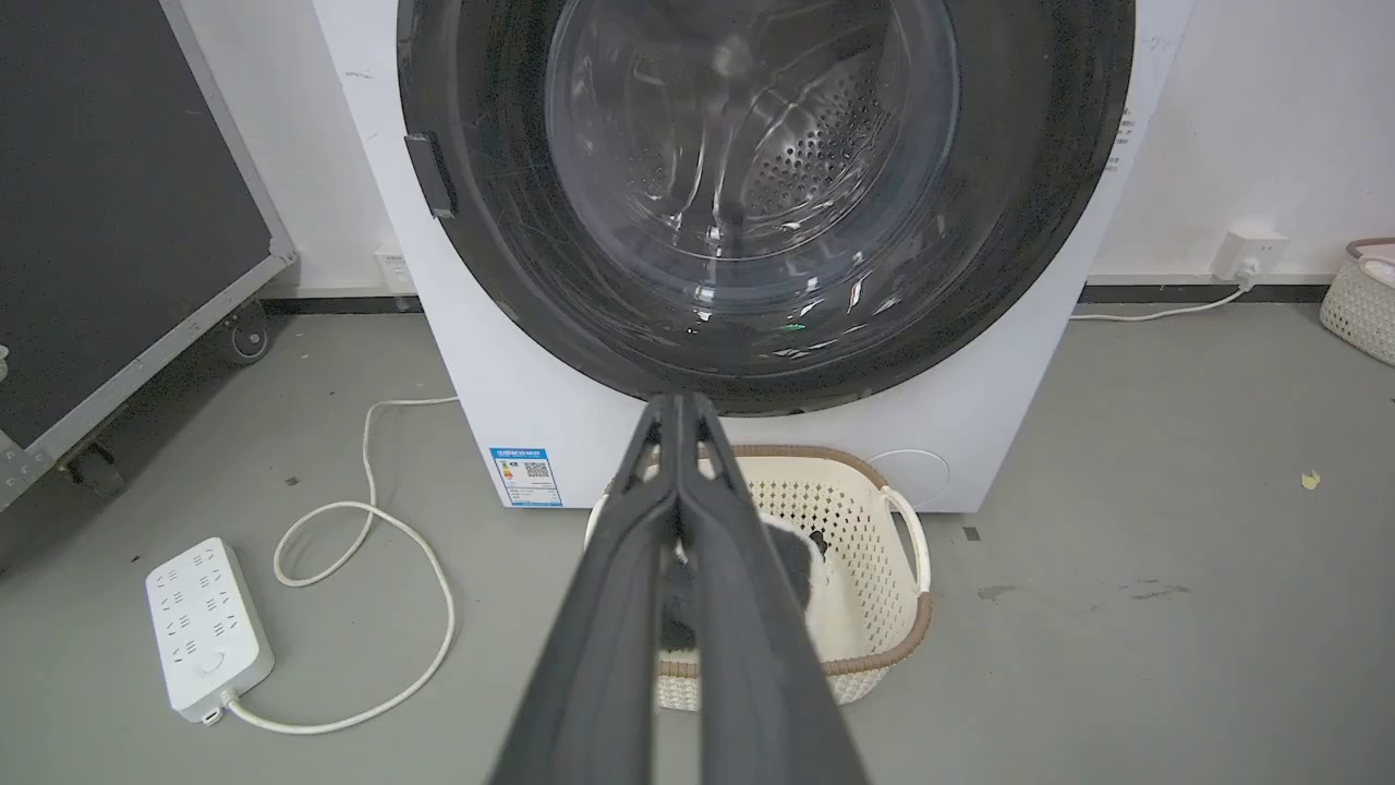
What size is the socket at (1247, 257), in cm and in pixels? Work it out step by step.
True span ≈ 10.3 cm
Edges: (1237, 278), (1263, 226)
Apparent span = √((1263 − 1237)² + (278 − 226)²) = 58 px
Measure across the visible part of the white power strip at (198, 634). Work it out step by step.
True span ≈ 11.1 cm
Edges: (159, 650), (256, 613)
Apparent span = √((256 − 159)² + (650 − 613)²) = 104 px
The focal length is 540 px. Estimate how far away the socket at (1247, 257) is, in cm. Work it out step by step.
Distance = focal length × true span / apparent span = 540 × 10.3 / 58 = 95.9 cm
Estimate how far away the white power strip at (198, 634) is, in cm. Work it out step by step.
Distance = focal length × true span / apparent span = 540 × 11.1 / 104 = 57.6 cm
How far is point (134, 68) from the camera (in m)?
0.76
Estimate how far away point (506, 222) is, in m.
0.43
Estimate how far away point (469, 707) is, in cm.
54.0
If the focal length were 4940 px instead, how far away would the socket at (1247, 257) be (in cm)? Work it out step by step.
Distance = focal length × true span / apparent span = 4940 × 10.3 / 58 = 877.3 cm
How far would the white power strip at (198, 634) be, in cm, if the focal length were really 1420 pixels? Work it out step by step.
Distance = focal length × true span / apparent span = 1420 × 11.1 / 104 = 151.6 cm
